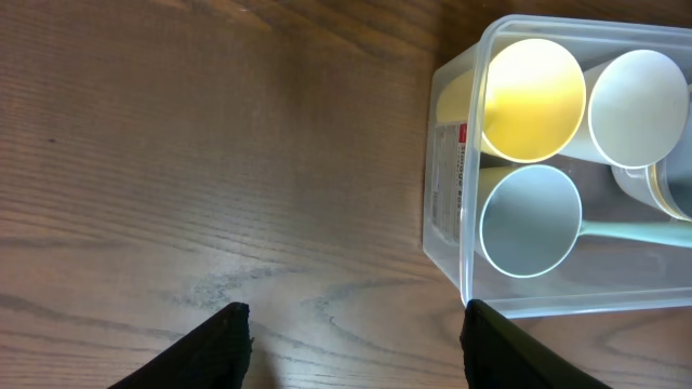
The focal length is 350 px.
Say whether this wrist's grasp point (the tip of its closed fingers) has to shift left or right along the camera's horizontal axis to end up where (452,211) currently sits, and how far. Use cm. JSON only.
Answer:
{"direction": "right", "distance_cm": 7.2}

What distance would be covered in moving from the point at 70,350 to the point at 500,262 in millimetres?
332

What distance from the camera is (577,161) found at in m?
0.333

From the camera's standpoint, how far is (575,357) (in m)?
0.370

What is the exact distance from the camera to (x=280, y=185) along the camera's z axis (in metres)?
0.284

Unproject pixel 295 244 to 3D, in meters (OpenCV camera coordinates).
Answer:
(-0.045, 0.041, 0.295)

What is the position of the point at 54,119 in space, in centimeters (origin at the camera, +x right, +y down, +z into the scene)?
(-20.9, -5.4, 24.6)

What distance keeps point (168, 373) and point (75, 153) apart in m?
0.260

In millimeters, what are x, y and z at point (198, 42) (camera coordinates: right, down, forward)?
(-112, -113, 257)

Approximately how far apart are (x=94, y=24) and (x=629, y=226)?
477 millimetres

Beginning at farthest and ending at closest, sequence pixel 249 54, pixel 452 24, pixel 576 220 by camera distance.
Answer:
1. pixel 452 24
2. pixel 249 54
3. pixel 576 220

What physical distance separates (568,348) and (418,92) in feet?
1.019

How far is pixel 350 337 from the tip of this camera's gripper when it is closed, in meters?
0.241

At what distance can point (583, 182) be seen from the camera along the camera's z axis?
1.111 feet

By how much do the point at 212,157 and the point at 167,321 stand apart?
0.457 feet

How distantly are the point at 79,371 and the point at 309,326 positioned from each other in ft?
0.603

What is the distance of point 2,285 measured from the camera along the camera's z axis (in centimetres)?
25.6

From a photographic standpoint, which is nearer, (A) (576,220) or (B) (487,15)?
(A) (576,220)

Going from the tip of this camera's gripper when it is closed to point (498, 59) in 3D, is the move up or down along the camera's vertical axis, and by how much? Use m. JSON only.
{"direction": "up", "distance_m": 0.122}

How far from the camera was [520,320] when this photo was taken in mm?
350

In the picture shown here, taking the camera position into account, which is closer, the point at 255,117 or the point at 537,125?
the point at 537,125

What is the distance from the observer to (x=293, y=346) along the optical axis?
30.8 cm

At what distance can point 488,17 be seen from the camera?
297mm

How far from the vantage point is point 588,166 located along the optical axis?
1.105ft

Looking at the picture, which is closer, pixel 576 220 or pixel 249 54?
pixel 576 220

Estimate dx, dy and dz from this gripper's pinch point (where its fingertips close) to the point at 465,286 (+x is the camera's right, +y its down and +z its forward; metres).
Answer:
(0.069, 0.020, 0.110)

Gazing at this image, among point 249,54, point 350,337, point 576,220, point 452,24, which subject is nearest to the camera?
point 576,220
